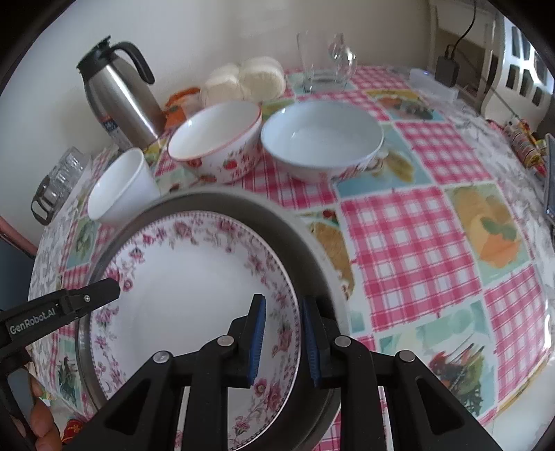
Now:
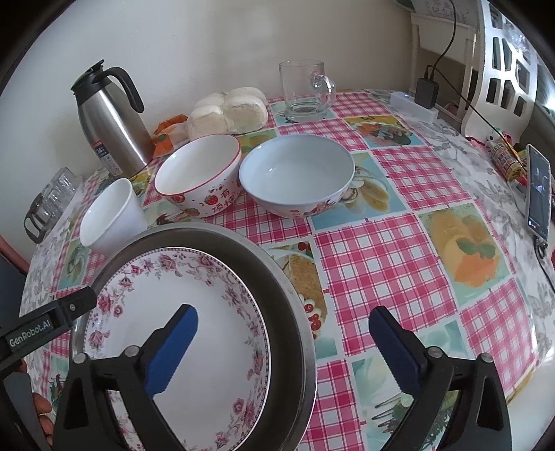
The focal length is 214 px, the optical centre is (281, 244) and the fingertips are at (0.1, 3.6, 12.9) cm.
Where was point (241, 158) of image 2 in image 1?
[262, 122]
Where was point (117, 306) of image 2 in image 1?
[127, 280]
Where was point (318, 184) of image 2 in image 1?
[346, 149]
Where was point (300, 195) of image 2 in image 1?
[328, 158]
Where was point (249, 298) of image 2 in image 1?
[277, 265]
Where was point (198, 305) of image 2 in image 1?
[217, 275]
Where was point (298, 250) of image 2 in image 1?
[324, 218]
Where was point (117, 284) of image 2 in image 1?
[126, 256]
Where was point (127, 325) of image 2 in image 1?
[137, 300]
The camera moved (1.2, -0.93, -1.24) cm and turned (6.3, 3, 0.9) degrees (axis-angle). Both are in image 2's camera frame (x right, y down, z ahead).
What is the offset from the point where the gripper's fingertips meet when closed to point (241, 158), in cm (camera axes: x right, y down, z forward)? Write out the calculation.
Match in image 1: (262, 122)
Lens distortion: too large to triangulate
Depth ~ 21.5 cm
Right of the camera ~ -4.3 cm
Down from the camera ~ -9.3 cm
Offset = (right, down, depth) - fingertips = (-4.3, -9.3, 21.5) - (0.1, 3.6, 12.9) = (-4.4, -12.9, 8.6) cm
Between the fingers? no
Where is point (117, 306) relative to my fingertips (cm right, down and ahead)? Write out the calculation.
Match in image 1: (127, 280)
Lens distortion: too large to triangulate
Depth ~ 15.4 cm
Right of the camera ~ -15.8 cm
Down from the camera ~ 6.0 cm
Offset = (right, down, depth) - fingertips = (-15.8, 6.0, 15.4) - (0.1, 3.6, 12.9) = (-15.9, 2.4, 2.5) cm
Between the fingers? no
